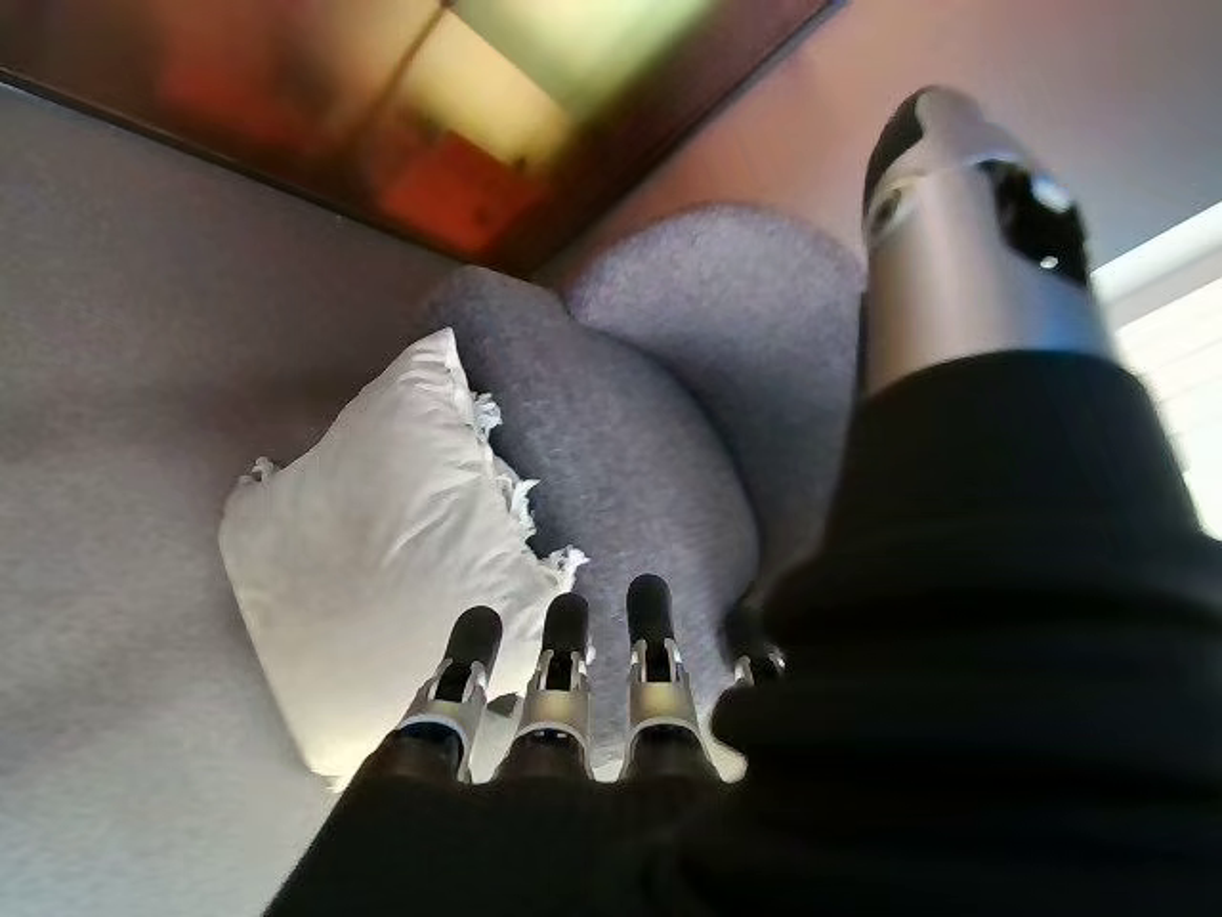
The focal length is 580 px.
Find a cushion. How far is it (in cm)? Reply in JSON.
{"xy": [358, 549], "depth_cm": 57.5}
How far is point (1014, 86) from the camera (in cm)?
103.0
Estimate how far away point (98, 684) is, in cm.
57.4
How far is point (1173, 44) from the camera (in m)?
0.911
